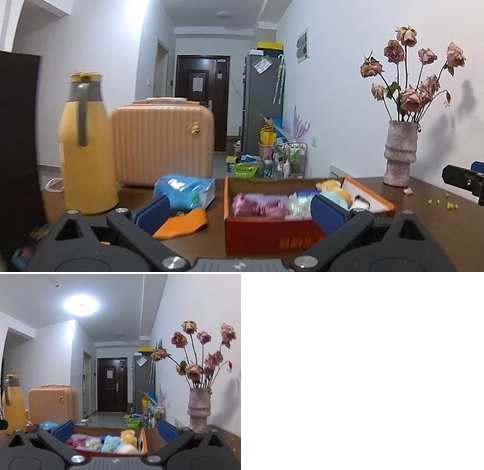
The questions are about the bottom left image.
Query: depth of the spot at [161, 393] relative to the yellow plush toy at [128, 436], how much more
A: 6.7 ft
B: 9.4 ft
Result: A
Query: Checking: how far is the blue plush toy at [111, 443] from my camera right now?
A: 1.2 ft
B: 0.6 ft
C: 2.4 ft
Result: A
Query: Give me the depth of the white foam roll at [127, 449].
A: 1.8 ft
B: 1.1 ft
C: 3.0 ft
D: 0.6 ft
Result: B
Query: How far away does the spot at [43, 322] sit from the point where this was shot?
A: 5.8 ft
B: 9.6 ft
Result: B
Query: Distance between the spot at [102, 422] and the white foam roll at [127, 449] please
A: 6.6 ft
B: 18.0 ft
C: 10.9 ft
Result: C
